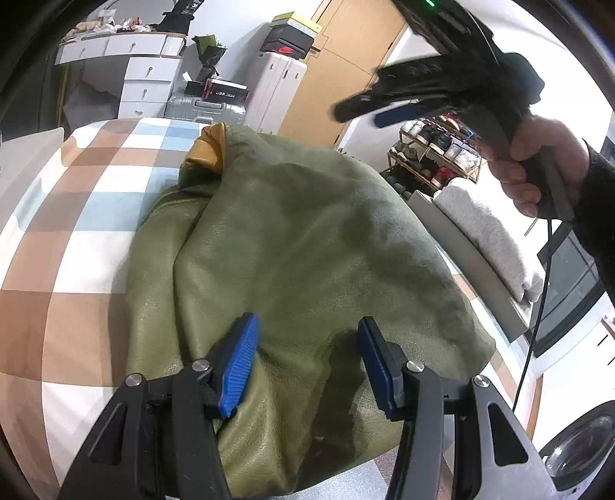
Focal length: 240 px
Estimate the camera's range to the folded olive-green jacket at <308, 239>. Use a full sentence.
Measured from the camera, the folded olive-green jacket at <308, 239> is 0.134 metres away.
From the camera, how far is point <142, 167>? Use a full sentence.
Point <142, 167> appears at a camera distance of 0.173 metres.
Point <398, 307> is how far from the camera? Use a full sentence.
Point <398, 307> is at a depth of 0.129 metres.
How far is point <366, 361> to the folded olive-green jacket at <308, 239>? Use a full sentence.
The segment joining point <366, 361> and the folded olive-green jacket at <308, 239> has a length of 0.073 metres.
